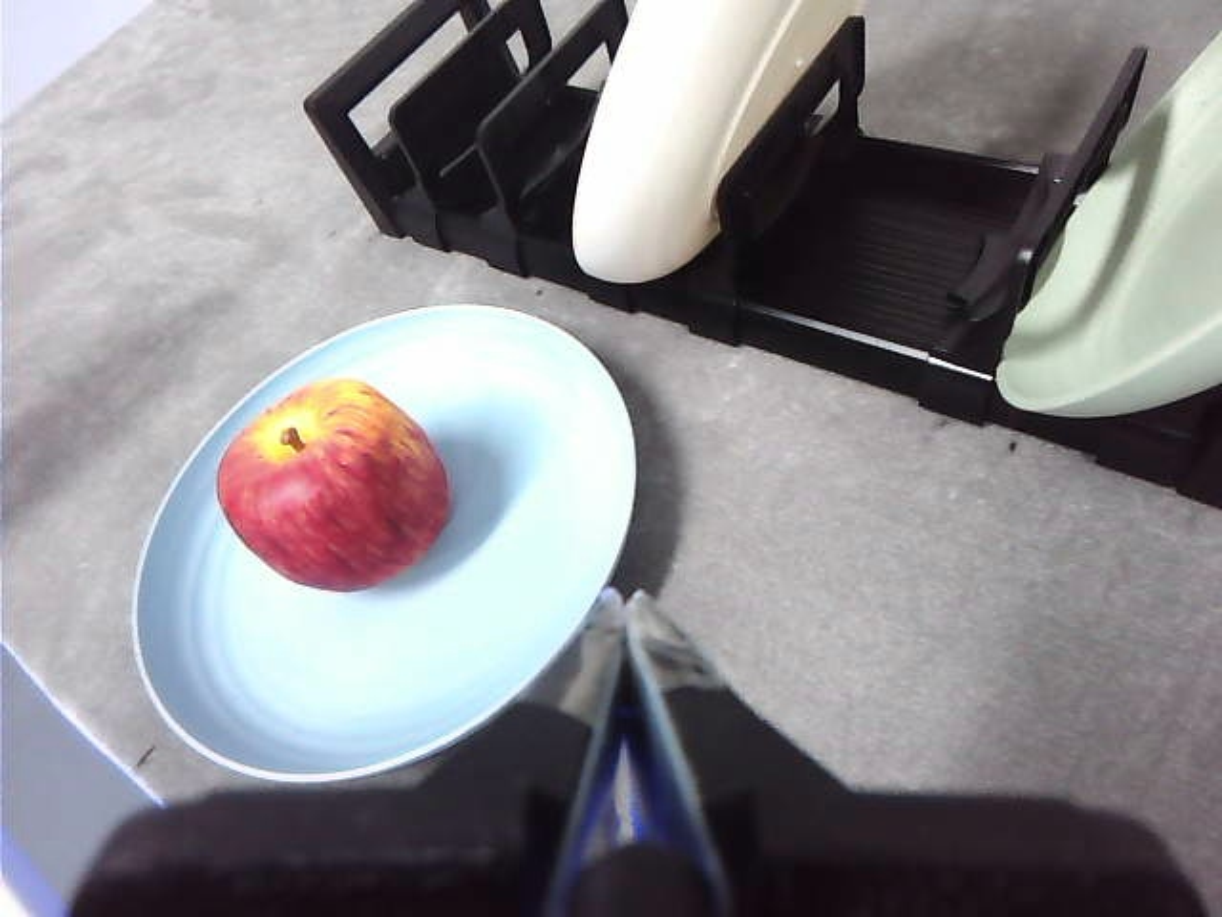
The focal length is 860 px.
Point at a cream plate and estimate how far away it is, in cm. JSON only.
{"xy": [678, 125], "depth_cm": 23.8}
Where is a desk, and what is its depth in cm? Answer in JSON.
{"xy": [879, 554], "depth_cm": 28.7}
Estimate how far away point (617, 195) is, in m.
0.25
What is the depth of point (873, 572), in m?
0.28
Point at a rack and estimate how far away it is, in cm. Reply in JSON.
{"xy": [860, 251], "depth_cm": 35.9}
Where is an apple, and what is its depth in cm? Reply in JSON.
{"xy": [335, 484], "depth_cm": 27.8}
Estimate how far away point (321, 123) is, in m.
0.40
